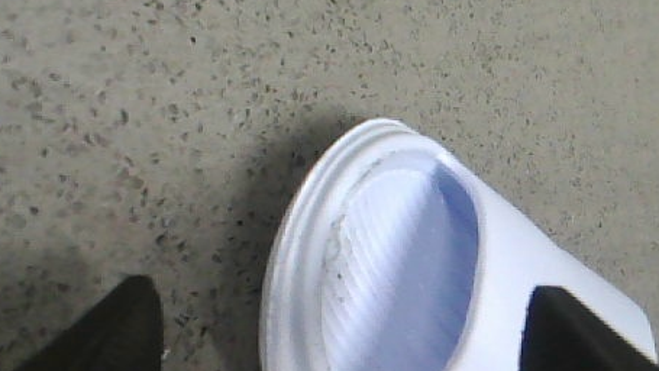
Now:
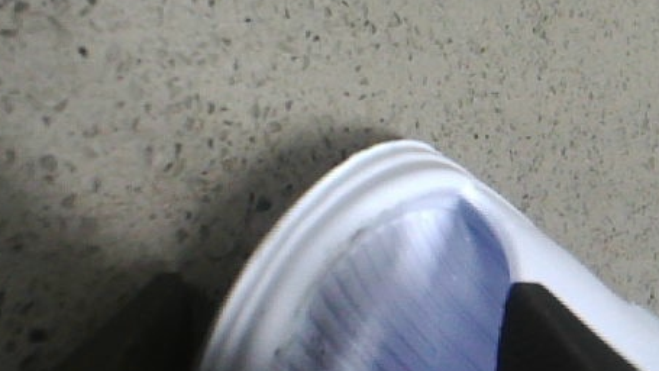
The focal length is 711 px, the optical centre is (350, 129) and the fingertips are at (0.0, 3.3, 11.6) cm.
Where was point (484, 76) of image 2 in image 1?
[447, 94]
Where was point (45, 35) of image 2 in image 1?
[172, 26]
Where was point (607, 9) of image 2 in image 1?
[536, 57]
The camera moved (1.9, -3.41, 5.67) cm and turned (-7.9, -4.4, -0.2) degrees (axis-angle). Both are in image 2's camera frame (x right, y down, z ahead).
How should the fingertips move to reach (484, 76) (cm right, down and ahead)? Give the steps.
Same point in image 1: (447, 94)
Lens distortion: small
With the camera's turn undone = (447, 94) rotated by (7.9, 4.4, 0.2) degrees = (506, -6)
Shift in y = -6 - 76 = -82 px
Pixels from centre = -6 - 129 = -135 px
Depth = (focal length * move down - pixels from centre * move ahead) / shift = (711 * (-3.41) - (-135) * 5.67) / (-82) = (-2424.51 - (-765.45)) / (-82) = -1659.06 / (-82) = 20.2 cm
Right of the camera = (x - centre x) * depth / focal length = (484 - 350) * 20.2 / 711 = 3.8 cm
Down from the camera = (y - centre y) * depth / focal length = (76 - 129) * 20.2 / 711 = -1.5 cm
From the fingertips = (right, down, depth) - fingertips = (3.8, -1.5, 20.2) - (0.0, 3.3, 11.6) = (3.8, -4.8, 8.6) cm
Between the fingers? no
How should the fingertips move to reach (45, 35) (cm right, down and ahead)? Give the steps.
Same point in image 1: (172, 26)
Lens distortion: small
With the camera's turn undone = (172, 26) rotated by (7.9, 4.4, 0.2) degrees = (225, -75)
Shift in x = 225 - 45 = 180 px
Pixels from centre = 225 - 350 = -125 px
Depth = (focal length * move right - pixels from centre * move ahead) / shift = (711 * 1.9 - (-125) * 5.67) / 180 = (1350.9 - (-708.75)) / 180 = 2059.65 / 180 = 11.4 cm
Right of the camera = (x - centre x) * depth / focal length = (45 - 350) * 11.4 / 711 = -4.9 cm
Down from the camera = (y - centre y) * depth / focal length = (35 - 129) * 11.4 / 711 = -1.5 cm
From the fingertips = (right, down, depth) - fingertips = (-4.9, -1.5, 11.4) - (0.0, 3.3, 11.6) = (-4.9, -4.8, -0.2) cm
Between the fingers? no
